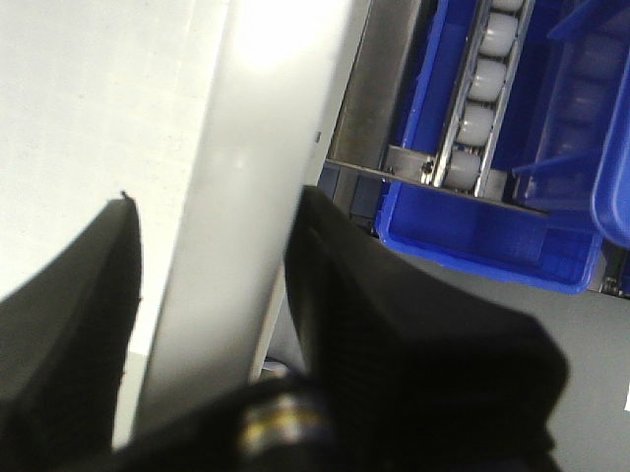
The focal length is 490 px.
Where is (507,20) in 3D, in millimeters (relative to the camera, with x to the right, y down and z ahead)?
(145, -150, 368)

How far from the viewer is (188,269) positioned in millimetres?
84

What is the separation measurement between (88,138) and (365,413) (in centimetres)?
26.4

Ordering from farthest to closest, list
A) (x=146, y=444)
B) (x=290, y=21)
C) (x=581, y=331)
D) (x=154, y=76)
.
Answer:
1. (x=581, y=331)
2. (x=154, y=76)
3. (x=290, y=21)
4. (x=146, y=444)

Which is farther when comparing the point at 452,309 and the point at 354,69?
the point at 354,69

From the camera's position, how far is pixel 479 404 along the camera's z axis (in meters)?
0.061

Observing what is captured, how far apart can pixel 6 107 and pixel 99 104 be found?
0.178 ft

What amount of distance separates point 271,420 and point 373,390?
0.014 meters

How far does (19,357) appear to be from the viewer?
2.44 inches

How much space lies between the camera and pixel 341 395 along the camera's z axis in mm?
83

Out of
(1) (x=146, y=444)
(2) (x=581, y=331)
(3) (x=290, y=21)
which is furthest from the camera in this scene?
(2) (x=581, y=331)

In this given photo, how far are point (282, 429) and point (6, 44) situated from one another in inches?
11.87

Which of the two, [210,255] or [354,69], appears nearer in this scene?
[210,255]

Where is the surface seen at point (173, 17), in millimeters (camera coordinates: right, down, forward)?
(-78, -113, 273)

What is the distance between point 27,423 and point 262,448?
2.7cm

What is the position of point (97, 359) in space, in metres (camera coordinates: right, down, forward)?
(-0.036, 0.024, 0.082)

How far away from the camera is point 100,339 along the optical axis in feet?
0.274

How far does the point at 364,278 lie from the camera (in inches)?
3.11

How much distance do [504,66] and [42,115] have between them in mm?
318

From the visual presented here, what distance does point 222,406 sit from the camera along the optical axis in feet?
0.209

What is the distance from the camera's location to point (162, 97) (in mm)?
279

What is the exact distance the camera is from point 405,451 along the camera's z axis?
6.4cm

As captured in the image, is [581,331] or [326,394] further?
[581,331]
